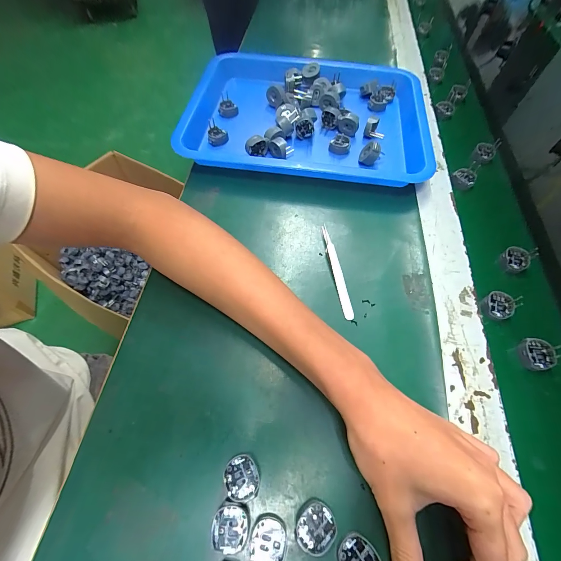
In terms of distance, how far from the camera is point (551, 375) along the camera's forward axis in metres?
0.26

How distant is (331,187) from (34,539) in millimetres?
514

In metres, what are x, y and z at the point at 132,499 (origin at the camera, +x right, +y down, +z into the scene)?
(-0.108, 0.161, 0.208)

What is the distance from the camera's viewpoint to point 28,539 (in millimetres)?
292

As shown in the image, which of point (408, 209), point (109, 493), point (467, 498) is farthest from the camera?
point (408, 209)

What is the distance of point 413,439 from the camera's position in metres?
0.18

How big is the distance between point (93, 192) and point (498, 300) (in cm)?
39.7

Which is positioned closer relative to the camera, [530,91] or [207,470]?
[207,470]

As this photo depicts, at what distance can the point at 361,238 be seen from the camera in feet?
1.07

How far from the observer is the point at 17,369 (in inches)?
11.09

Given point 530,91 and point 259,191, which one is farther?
point 530,91

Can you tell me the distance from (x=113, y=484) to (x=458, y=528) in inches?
9.71

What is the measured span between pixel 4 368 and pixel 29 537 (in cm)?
18.4

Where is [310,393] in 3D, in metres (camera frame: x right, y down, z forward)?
(0.026, 0.096, 0.242)

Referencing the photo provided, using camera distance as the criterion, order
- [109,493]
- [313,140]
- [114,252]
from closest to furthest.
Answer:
[109,493] < [313,140] < [114,252]

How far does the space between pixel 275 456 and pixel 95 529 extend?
13.4 centimetres

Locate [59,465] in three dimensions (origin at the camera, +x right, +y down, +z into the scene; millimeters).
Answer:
(-264, 222, 339)

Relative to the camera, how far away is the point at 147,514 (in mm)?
203

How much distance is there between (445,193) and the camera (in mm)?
365

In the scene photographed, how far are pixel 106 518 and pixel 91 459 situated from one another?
43mm

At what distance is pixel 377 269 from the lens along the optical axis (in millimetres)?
304

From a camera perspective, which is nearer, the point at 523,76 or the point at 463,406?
the point at 463,406

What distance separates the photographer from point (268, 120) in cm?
43.2
